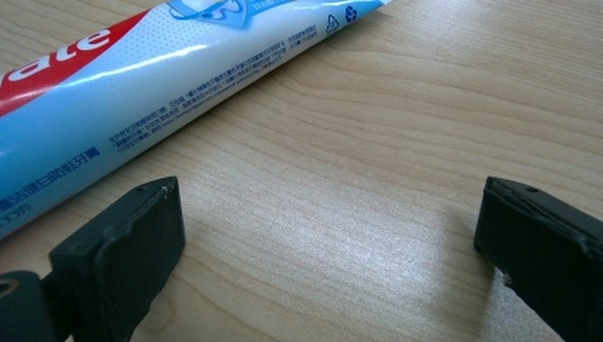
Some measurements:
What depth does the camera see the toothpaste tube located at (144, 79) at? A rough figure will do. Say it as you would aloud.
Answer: Nine centimetres.
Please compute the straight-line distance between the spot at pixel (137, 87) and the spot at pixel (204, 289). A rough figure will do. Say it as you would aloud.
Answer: Six centimetres.
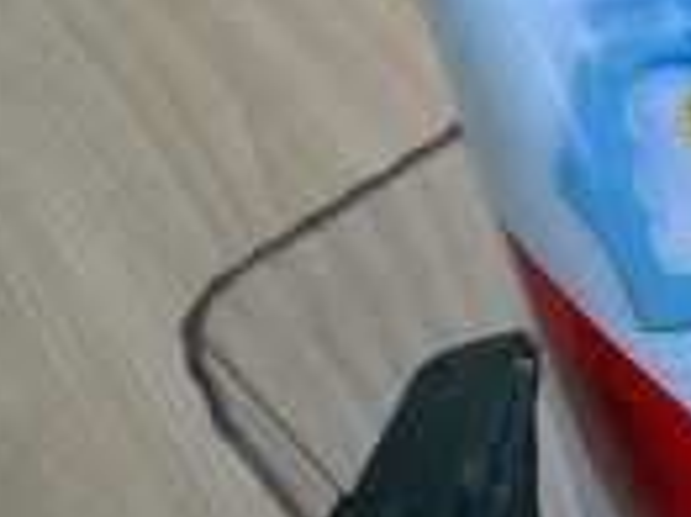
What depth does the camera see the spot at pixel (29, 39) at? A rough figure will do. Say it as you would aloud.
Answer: Thirty-three centimetres.
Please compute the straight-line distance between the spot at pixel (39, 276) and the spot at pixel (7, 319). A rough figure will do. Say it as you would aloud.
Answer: One centimetre.
